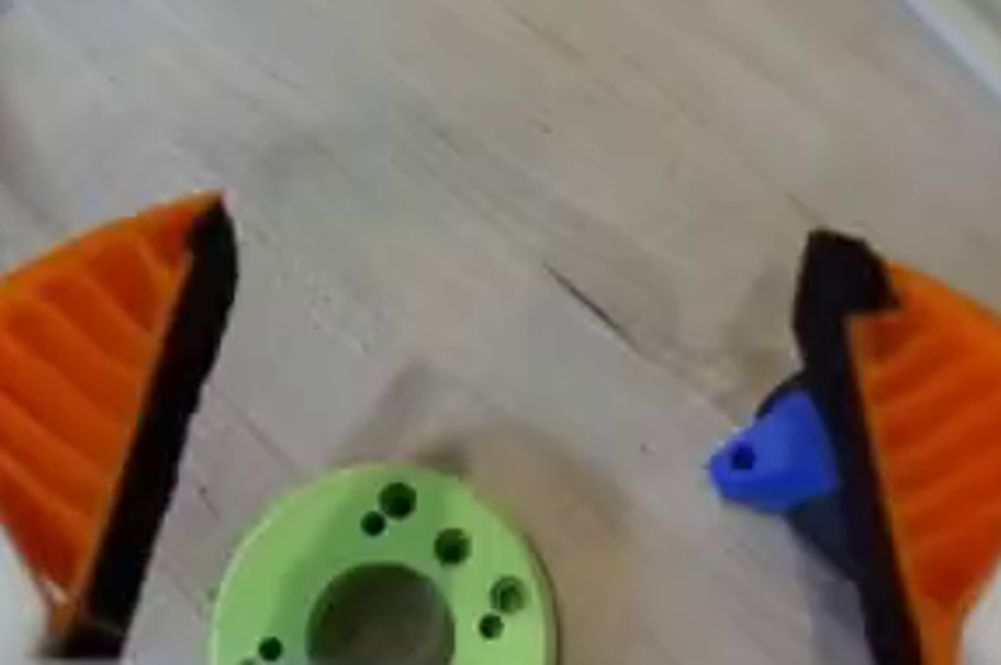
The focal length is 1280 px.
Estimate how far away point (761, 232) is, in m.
0.381
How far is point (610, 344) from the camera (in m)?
0.371
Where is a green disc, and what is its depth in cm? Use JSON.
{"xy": [383, 519], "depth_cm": 33.9}
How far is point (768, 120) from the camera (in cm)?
39.6
